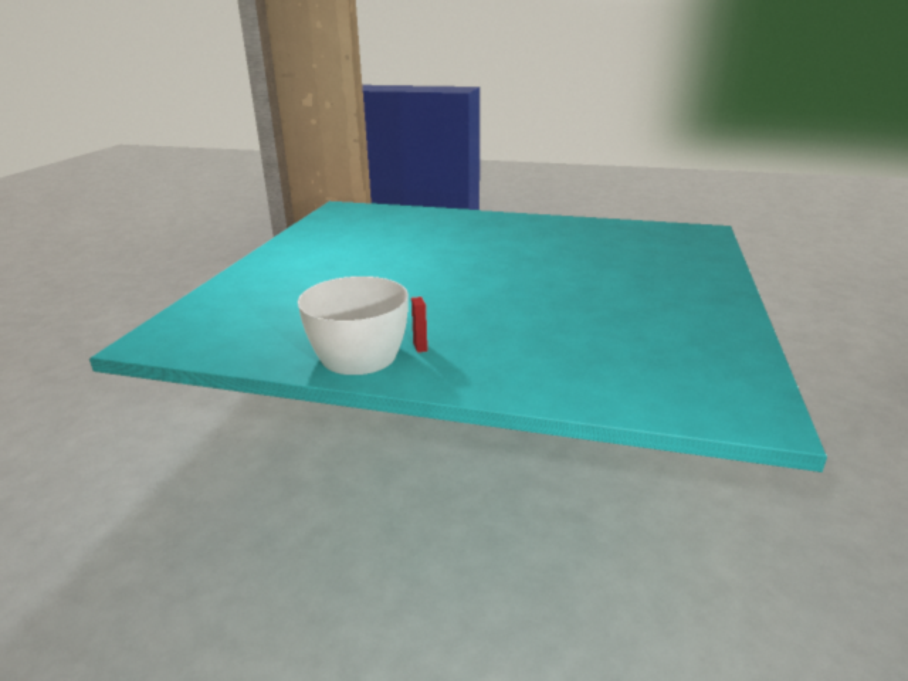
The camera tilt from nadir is 62 deg.
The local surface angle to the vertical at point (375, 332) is 7 deg.
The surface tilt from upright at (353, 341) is 9 deg.
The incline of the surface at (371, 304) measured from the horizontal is 78 deg.
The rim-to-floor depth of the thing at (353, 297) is 109 mm.
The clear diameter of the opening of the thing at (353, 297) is 179 mm.
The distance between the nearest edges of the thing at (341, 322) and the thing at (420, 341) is 11 mm.
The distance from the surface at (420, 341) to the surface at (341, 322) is 176 mm.
